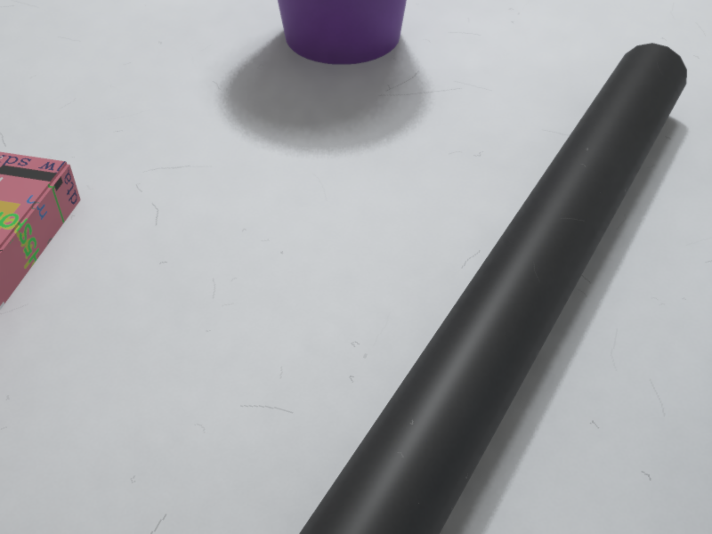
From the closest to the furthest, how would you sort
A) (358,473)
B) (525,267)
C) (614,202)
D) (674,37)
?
(358,473)
(525,267)
(614,202)
(674,37)

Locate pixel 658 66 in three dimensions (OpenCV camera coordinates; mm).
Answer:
(104, -69, 285)

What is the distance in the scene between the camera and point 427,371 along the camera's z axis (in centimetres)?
19.2

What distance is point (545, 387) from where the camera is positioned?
0.716 feet

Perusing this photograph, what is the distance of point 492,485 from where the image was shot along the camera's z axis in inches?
7.77

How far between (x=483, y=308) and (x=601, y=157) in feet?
0.244

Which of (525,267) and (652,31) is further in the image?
(652,31)

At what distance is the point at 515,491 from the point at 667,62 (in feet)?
0.558

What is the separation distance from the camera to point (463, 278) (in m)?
0.247

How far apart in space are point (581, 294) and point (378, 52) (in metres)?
0.145

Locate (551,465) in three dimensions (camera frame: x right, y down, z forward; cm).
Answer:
(4.7, 4.8, 20.1)

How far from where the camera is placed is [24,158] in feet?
0.868

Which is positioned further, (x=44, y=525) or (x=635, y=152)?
(x=635, y=152)

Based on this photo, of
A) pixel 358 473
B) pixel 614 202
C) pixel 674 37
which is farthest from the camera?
pixel 674 37

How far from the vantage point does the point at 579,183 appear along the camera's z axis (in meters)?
0.239

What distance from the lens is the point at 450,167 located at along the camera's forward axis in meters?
0.286

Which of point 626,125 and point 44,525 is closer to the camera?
point 44,525

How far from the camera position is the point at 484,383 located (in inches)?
7.47

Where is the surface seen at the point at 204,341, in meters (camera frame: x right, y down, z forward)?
(-0.042, 0.021, 0.230)

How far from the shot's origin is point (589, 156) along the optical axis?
24.8 centimetres

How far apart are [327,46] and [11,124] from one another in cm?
12.3

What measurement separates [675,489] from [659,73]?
150 millimetres

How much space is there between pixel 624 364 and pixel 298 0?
0.185m
